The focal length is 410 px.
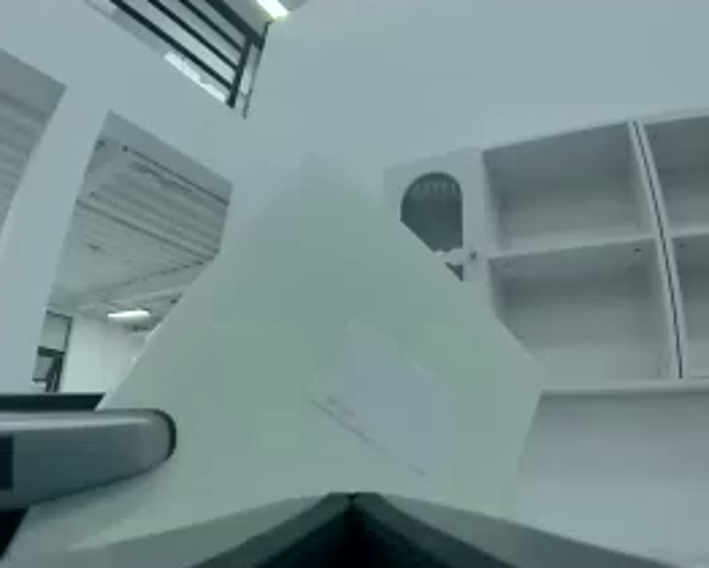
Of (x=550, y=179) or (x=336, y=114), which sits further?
(x=336, y=114)

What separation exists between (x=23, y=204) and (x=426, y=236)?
147.3 cm

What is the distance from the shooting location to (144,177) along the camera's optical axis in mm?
2352

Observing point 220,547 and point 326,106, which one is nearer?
point 220,547

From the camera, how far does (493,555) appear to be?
0.070 m

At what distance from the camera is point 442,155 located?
1109 mm

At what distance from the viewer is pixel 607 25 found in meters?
1.214

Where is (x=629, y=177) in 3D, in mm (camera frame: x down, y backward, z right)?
(-302, -1014, 778)

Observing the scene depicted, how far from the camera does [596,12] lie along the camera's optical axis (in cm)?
125.4

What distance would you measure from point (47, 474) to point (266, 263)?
133 millimetres

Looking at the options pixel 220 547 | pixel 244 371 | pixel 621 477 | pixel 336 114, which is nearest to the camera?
pixel 220 547

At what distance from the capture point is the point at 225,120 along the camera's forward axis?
2.112 m

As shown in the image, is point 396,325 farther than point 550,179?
No

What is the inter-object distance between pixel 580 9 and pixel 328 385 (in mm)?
1798

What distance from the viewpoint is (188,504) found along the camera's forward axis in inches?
6.00

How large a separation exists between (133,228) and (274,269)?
3405 millimetres

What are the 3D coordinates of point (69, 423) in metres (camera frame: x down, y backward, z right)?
(0.050, -0.125, -0.102)

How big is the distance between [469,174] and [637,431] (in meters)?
0.790

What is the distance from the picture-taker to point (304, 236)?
21.9cm

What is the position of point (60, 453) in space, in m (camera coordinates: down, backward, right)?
(0.060, -0.120, -0.104)

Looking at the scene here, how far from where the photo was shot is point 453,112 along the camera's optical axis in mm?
1463

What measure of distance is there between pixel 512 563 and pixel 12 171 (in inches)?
123.71

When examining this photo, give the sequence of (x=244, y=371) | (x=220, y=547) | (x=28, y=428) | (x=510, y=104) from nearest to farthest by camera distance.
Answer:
(x=220, y=547) → (x=28, y=428) → (x=244, y=371) → (x=510, y=104)
